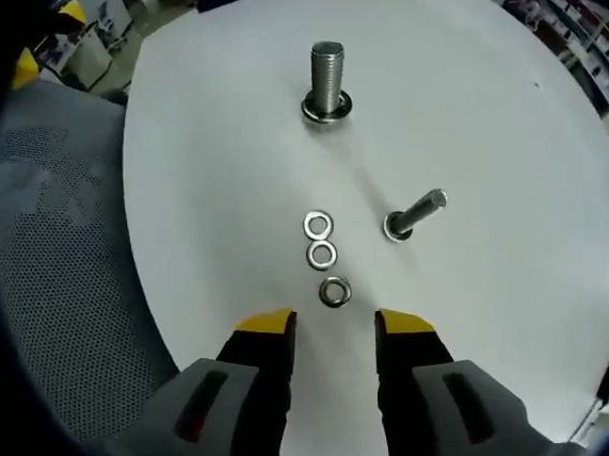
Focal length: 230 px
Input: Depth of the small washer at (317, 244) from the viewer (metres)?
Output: 0.140 m
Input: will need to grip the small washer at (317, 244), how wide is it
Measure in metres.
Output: 0.019 m
